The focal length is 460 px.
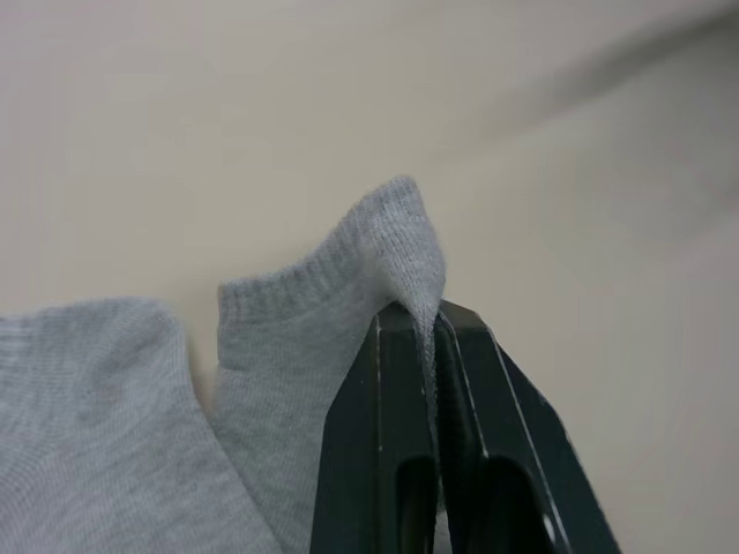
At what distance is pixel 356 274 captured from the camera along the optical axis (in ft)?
0.333

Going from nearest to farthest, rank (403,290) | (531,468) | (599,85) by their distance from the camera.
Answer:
(531,468), (403,290), (599,85)

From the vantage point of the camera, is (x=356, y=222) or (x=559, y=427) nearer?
(x=559, y=427)

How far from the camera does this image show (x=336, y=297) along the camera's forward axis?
106mm

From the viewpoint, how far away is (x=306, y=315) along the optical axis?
0.110m

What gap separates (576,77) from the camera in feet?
0.696

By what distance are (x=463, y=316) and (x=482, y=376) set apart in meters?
0.013

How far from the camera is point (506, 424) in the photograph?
0.061 m

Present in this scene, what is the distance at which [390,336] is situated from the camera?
0.236ft

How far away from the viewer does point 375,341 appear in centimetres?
7.2

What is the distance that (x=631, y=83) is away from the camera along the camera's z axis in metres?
0.207

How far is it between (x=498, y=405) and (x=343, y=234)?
0.055 metres

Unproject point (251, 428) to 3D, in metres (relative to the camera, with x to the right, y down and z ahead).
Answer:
(-0.027, 0.035, 0.103)

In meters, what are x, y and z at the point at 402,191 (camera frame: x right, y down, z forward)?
(0.007, -0.018, 0.099)

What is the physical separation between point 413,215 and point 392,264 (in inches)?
0.53

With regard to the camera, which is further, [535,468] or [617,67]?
[617,67]

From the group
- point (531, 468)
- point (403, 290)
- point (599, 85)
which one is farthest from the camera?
point (599, 85)

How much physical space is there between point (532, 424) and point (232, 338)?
77mm

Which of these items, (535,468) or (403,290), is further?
(403,290)

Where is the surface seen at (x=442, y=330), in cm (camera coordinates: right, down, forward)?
(1.2, 0.9, 7.5)

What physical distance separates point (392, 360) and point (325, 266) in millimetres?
44

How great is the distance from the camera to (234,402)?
0.107m
